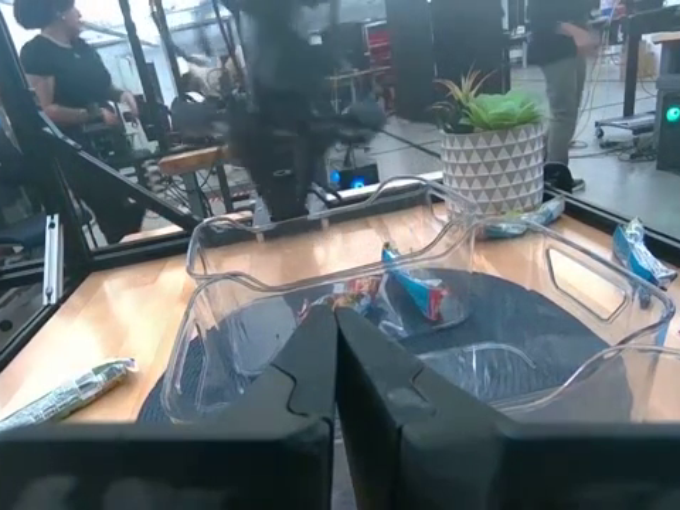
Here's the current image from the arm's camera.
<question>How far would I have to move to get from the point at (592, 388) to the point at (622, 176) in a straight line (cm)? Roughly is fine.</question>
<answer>~379 centimetres</answer>
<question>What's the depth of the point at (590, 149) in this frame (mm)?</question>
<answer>It's 4070 millimetres away.</answer>
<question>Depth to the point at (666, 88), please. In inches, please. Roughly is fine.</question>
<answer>Close to 136 inches.</answer>
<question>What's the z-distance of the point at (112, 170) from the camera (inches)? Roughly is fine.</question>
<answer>Maybe 27 inches.</answer>
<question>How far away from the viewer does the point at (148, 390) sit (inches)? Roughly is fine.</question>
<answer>16 inches, roughly.</answer>
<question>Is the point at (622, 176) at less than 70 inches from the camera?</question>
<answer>nope</answer>
